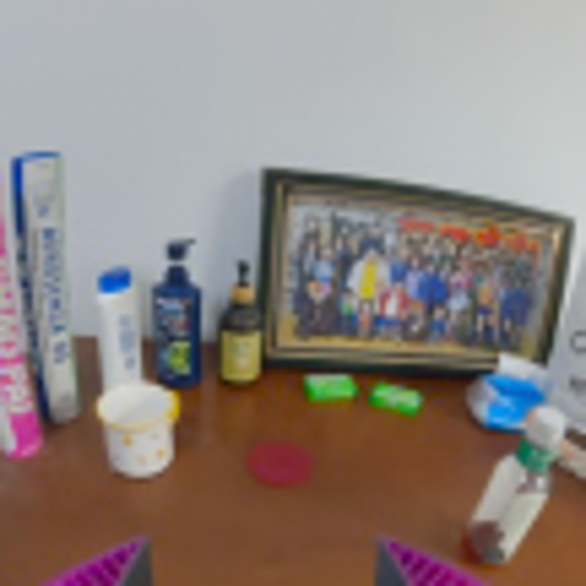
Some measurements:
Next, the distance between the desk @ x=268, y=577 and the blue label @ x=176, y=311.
0.409 m
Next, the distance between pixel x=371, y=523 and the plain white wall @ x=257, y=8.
0.804 m
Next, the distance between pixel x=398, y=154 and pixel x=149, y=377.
0.584 m
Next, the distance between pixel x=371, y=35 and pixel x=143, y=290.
0.625 m
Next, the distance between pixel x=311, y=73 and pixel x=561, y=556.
0.819 m
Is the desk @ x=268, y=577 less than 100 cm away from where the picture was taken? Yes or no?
yes
